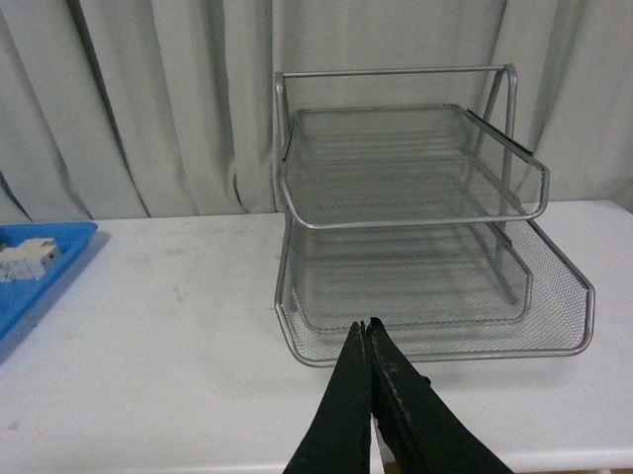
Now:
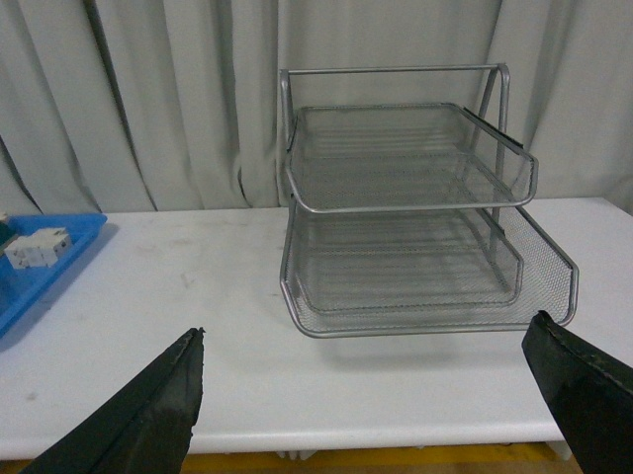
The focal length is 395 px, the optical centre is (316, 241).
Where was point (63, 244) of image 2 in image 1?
[51, 255]
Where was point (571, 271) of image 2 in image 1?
[586, 291]
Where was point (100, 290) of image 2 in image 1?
[89, 305]
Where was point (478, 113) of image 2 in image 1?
[483, 115]
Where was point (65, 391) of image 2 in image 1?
[49, 418]
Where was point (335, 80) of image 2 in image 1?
[333, 82]
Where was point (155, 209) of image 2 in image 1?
[148, 216]
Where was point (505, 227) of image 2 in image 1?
[512, 237]
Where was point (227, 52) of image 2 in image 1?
[220, 54]
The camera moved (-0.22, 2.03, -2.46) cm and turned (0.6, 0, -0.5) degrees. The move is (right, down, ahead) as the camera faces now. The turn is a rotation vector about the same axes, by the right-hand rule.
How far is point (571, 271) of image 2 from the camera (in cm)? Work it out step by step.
In image 1: (586, 291)
Lens distortion: small
Without the rotation = (586, 291) rotated by (-0.6, 0, 0.5) degrees = (586, 298)
Shift in y = 298 - 271 = 27 px
Pixels from centre = 298 - 241 = 57 px
Depth = (focal length · move down - pixels from centre · move ahead) / shift = (395 · 2.03 - 57 · (-2.46)) / 27 = (801.85 - (-140.22)) / 27 = 942.07 / 27 = 34.9 cm
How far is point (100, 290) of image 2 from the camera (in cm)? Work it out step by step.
In image 1: (89, 305)
Lens distortion: small
Without the rotation = (89, 305) rotated by (-0.6, 0, 0.5) degrees = (88, 307)
Shift in y = 307 - 290 = 17 px
Pixels from centre = 307 - 241 = 66 px
Depth = (focal length · move down - pixels from centre · move ahead) / shift = (395 · 2.03 - 66 · (-2.46)) / 17 = (801.85 - (-162.36)) / 17 = 964.21 / 17 = 56.7 cm
